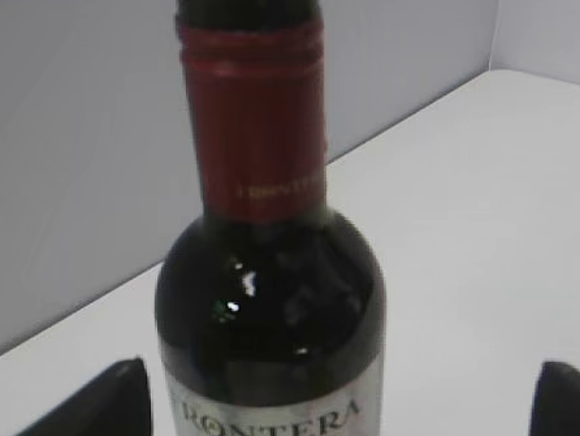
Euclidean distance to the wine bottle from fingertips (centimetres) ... 3
